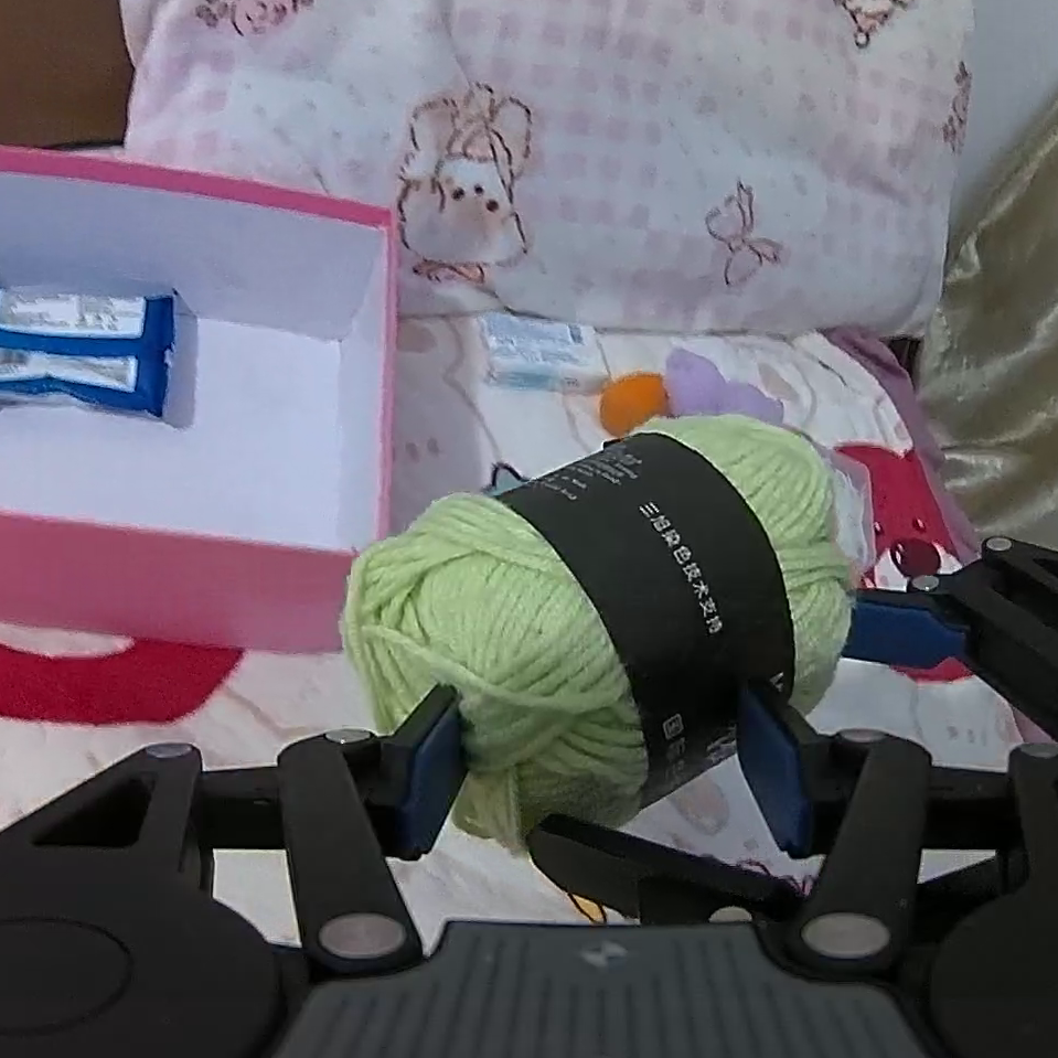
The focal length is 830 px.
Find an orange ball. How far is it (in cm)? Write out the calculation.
Location: (647, 394)
Opposite edges: (599, 416), (664, 384)
Apparent size = √((664 − 599)² + (416 − 384)²) = 72 px
Actual size ≈ 4.7 cm
Depth = focal length × actual size ÷ apparent size = 830 × 4.7 ÷ 72 = 54.2 cm
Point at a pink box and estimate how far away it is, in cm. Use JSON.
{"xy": [236, 544], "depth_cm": 27.5}
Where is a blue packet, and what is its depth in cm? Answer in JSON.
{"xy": [34, 344], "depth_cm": 35.2}
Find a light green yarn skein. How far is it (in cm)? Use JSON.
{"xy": [469, 604], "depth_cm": 14.2}
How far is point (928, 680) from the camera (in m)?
0.537
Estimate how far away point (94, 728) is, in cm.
30.3
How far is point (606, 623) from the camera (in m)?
0.140
